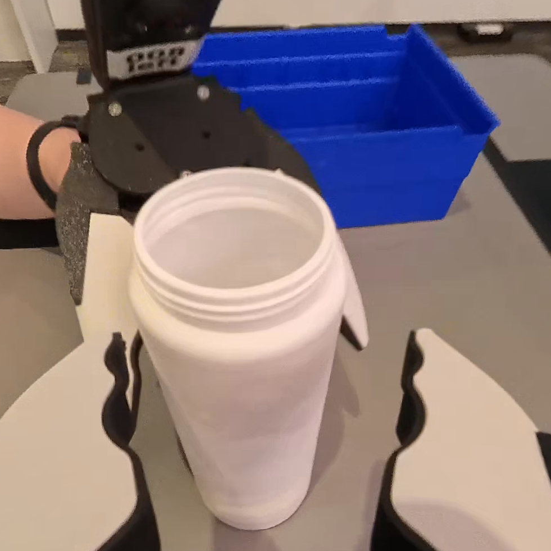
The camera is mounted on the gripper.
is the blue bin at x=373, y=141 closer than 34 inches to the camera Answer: yes
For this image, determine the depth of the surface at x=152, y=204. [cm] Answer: 14.4
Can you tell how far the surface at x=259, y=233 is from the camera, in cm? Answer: 16.5
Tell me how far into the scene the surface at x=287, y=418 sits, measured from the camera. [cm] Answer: 16.5
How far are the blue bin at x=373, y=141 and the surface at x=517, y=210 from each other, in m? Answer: 0.199
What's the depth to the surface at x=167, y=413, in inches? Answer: 12.2
